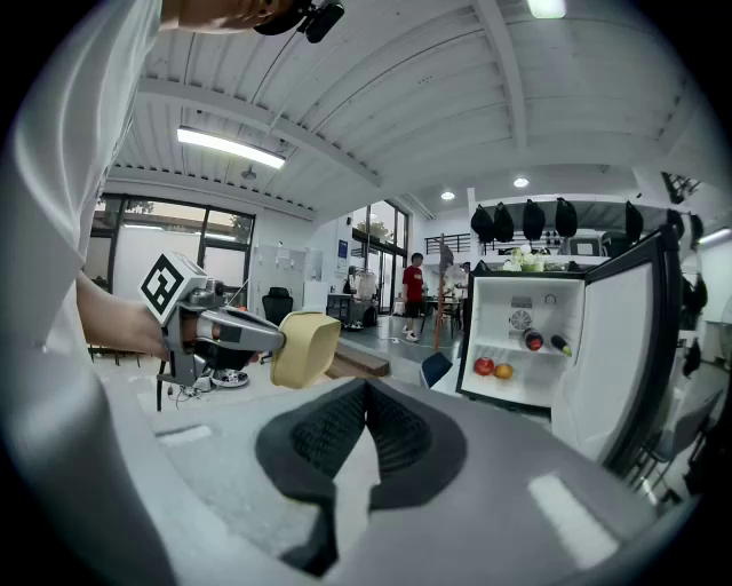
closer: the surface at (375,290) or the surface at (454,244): the surface at (375,290)
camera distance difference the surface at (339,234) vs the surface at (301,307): 1.05 m
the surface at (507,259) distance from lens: 0.98 m
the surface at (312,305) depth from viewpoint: 3.33 m
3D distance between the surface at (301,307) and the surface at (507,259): 3.21 m
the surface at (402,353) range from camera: 2.42 m
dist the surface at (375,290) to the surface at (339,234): 1.92 m
